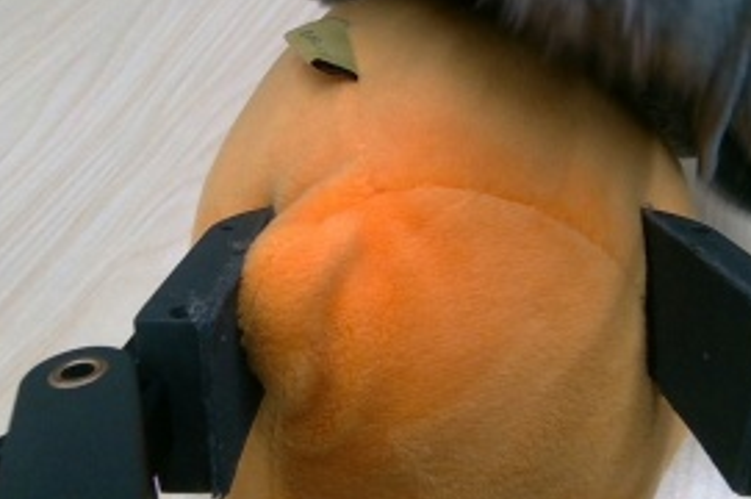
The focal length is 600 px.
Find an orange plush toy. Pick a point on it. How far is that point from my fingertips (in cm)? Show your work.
Where the fingertips would meet: pixel (453, 250), depth ≈ 11.4 cm
Orange plush toy: pixel (464, 422), depth ≈ 7.5 cm
Forward = object depth − fingertip depth = 7.5 − 11.4 = -3.9 cm
Right of the fingertips ≈ -0.2 cm
Down from the fingertips ≈ 1.9 cm
Straight-line distance = √(forward² + right² + down²) = √((-3.9)² + (-0.2)² + 1.9²) = 4.3 cm
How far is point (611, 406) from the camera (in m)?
0.08
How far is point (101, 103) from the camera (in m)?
0.30
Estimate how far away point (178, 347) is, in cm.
6.7
